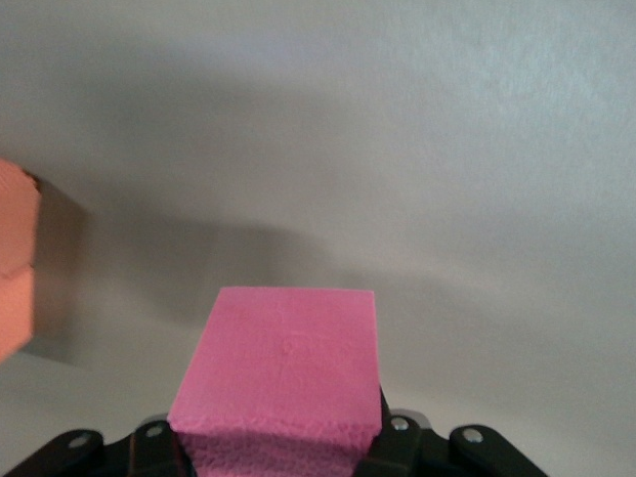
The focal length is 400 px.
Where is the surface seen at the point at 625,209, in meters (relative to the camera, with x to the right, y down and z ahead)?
(0.168, -0.016, 0.214)

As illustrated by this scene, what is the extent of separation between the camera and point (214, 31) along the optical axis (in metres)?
0.196

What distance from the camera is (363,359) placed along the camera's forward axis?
0.404ft

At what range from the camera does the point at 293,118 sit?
209 millimetres

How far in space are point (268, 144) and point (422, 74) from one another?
0.283 feet

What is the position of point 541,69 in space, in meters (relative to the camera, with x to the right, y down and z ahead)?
(0.109, -0.083, 0.192)

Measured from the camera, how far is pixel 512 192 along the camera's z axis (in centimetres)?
21.5

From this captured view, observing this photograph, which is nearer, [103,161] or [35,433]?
[103,161]

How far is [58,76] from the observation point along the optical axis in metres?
0.209

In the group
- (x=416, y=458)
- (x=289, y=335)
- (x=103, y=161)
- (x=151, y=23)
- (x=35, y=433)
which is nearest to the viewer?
(x=416, y=458)

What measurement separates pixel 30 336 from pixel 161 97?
0.194 meters

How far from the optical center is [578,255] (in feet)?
0.740

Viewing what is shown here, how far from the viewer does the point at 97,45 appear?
0.663 feet

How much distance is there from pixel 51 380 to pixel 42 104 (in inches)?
7.80

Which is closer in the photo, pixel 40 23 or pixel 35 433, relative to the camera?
pixel 40 23

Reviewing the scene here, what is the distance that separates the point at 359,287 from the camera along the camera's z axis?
0.242 meters

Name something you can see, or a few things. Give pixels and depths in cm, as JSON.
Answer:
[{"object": "red block", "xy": [281, 363], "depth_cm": 12.0}]

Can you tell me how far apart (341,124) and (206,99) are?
0.072 m
